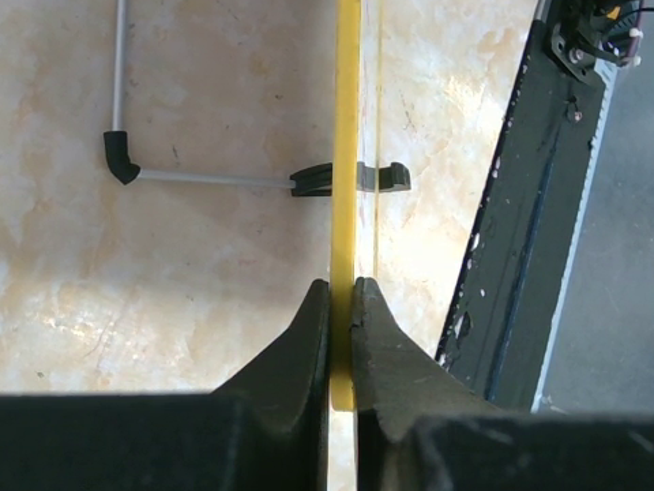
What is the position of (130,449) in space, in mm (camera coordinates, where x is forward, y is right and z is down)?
(34, -11, 11)

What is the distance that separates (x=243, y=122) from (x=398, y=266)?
146 mm

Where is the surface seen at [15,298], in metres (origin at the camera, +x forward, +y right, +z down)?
(0.262, -0.136, 0.023)

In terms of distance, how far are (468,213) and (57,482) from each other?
0.429 m

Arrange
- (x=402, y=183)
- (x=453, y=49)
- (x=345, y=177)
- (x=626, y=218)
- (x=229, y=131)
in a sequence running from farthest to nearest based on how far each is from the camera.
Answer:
(x=626, y=218), (x=453, y=49), (x=402, y=183), (x=229, y=131), (x=345, y=177)

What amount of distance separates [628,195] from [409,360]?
57.7cm

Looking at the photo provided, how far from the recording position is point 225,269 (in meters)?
0.322

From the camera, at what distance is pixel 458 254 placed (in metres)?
0.437

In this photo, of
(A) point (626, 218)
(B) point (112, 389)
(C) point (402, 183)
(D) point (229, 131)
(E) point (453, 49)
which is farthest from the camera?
(A) point (626, 218)

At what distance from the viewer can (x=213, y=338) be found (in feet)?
1.046

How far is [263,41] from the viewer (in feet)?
1.093

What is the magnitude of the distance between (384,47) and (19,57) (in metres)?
0.223

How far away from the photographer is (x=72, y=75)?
273 mm

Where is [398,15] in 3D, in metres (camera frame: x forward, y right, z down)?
(0.397, 0.049, -0.158)

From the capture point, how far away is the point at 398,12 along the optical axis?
39.6 centimetres

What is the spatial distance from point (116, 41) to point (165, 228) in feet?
0.309

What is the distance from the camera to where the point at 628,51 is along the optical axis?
1.881 ft

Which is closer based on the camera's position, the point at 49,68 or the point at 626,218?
the point at 49,68

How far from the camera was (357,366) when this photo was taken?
3.60 inches

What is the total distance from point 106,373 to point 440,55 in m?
0.307

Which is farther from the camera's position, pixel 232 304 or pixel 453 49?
pixel 453 49

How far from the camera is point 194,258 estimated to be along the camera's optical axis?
311 millimetres

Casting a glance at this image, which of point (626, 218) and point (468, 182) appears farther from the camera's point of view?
point (626, 218)
